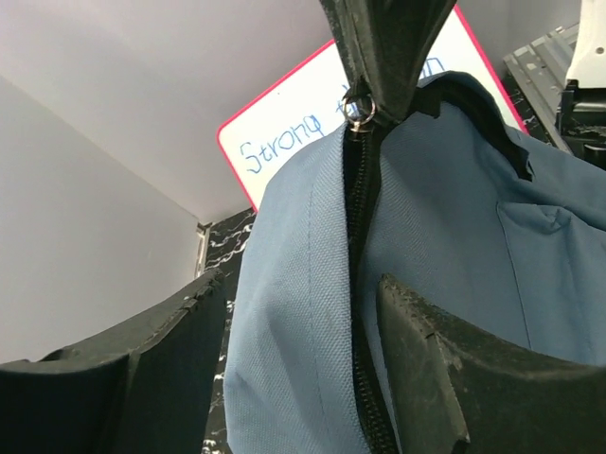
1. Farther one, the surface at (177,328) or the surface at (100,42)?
The surface at (100,42)
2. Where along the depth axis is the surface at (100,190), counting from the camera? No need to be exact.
809 mm
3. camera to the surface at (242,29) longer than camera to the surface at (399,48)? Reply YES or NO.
YES
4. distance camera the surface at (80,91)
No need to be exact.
742 mm
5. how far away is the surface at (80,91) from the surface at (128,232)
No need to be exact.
277 mm
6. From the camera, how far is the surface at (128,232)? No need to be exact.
831 mm
